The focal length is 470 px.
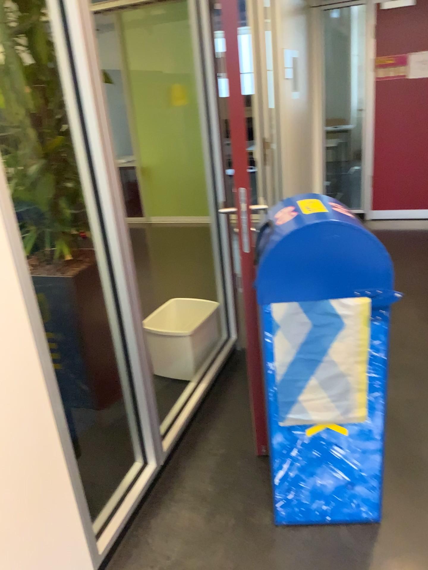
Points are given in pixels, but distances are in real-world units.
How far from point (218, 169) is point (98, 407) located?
1.32 meters

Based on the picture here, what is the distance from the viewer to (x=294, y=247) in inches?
50.9

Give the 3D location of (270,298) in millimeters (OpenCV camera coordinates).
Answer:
(161, 56, 1349)

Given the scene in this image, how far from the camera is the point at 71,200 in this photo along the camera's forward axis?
6.95 feet

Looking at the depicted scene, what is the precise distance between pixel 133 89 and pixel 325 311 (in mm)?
1364

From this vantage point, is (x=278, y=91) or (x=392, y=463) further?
(x=278, y=91)

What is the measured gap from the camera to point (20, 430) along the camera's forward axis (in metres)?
1.15

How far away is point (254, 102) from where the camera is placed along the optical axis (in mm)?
3189

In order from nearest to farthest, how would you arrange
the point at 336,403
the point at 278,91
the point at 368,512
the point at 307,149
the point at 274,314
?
1. the point at 274,314
2. the point at 336,403
3. the point at 368,512
4. the point at 278,91
5. the point at 307,149

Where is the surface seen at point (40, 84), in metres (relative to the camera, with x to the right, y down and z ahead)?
(-0.67, -0.76, 1.85)

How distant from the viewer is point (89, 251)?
2.26 m

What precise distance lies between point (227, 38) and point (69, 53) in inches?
46.0

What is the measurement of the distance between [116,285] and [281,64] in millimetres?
2526

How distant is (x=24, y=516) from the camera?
1.18 m

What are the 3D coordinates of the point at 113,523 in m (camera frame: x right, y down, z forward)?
(-0.34, 0.84, 1.62)

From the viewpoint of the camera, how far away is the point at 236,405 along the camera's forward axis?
7.63 ft

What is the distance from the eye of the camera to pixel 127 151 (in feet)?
7.03

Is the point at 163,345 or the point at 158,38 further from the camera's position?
the point at 163,345

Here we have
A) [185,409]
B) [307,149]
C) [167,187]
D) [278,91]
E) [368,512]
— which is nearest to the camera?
[368,512]

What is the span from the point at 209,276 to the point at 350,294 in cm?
141

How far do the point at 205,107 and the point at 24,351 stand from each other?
5.35ft

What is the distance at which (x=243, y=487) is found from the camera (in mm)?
1831

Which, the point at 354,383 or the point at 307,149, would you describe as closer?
the point at 354,383
